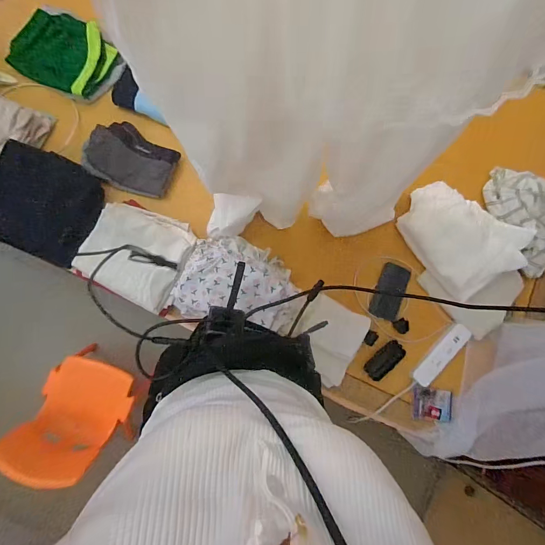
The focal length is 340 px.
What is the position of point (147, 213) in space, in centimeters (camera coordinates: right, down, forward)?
(-30.7, -14.5, 84.4)

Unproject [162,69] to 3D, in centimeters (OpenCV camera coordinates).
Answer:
(-10.5, -19.3, 32.5)

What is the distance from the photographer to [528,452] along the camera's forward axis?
0.68m

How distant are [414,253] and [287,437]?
29.40 inches

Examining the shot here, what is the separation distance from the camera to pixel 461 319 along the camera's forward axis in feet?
2.83

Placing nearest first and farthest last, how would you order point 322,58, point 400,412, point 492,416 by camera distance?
point 322,58 → point 492,416 → point 400,412

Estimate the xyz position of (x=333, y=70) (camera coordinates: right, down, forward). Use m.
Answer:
(0.058, -0.191, 0.325)

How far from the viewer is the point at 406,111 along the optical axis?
0.36 meters

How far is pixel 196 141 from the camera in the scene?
46.7 cm

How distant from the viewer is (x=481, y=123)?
3.126ft

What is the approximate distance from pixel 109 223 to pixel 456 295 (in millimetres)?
851

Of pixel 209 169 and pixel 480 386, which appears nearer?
pixel 209 169

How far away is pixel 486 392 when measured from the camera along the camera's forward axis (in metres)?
0.78

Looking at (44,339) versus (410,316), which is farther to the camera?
(44,339)

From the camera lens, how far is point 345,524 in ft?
0.66

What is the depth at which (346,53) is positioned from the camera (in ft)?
1.01

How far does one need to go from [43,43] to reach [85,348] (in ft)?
3.15

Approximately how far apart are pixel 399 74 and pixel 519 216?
0.76 m

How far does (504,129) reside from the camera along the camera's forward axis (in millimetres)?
969

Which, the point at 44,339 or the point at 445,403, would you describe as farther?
the point at 44,339

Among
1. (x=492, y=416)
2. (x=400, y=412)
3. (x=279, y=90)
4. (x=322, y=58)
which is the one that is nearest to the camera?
(x=322, y=58)

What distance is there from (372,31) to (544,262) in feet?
2.82

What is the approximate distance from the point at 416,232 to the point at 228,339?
0.62 m
